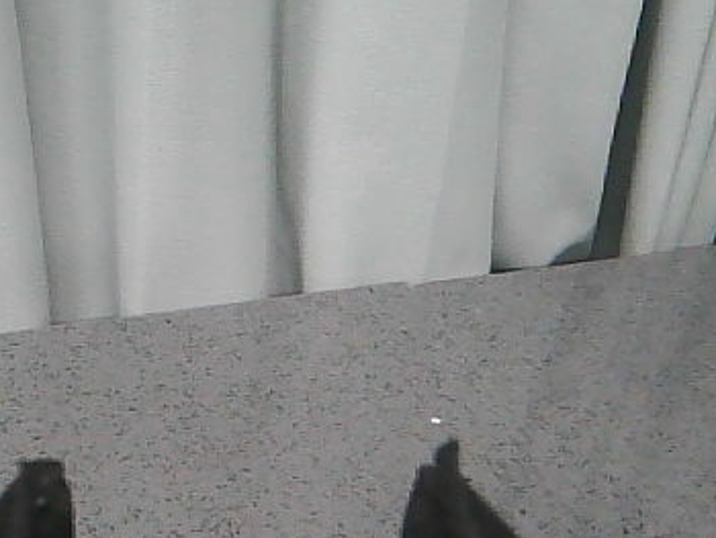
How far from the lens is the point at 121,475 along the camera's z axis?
0.463 m

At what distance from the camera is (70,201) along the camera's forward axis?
54.3 centimetres

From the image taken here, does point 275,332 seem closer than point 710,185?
Yes

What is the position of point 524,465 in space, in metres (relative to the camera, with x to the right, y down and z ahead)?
(0.081, 0.096, 0.513)

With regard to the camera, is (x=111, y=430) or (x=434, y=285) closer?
(x=111, y=430)

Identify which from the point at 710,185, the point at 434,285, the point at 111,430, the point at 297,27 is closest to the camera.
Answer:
the point at 111,430

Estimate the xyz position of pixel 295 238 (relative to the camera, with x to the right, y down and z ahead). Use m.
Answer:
(-0.038, -0.019, 0.616)

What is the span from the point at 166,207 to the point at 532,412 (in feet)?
0.734

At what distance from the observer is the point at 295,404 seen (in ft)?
1.726

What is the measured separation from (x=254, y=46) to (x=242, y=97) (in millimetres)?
28

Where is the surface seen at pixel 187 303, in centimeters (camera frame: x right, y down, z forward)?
(-10.0, 2.1, 58.6)

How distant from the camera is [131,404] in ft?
1.662

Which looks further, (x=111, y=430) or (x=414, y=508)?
(x=111, y=430)

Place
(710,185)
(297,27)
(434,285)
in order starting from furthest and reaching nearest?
(710,185) → (434,285) → (297,27)

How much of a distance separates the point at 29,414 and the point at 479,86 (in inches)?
12.03

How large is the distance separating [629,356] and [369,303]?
151 millimetres

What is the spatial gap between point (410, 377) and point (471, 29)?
191 millimetres

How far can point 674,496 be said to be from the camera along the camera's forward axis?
509 millimetres

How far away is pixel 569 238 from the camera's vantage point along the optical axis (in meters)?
0.738

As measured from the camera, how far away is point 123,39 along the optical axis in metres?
0.481

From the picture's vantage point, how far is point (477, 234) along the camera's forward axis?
654 mm

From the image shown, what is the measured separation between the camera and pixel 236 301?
0.602 metres

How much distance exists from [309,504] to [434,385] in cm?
11.8
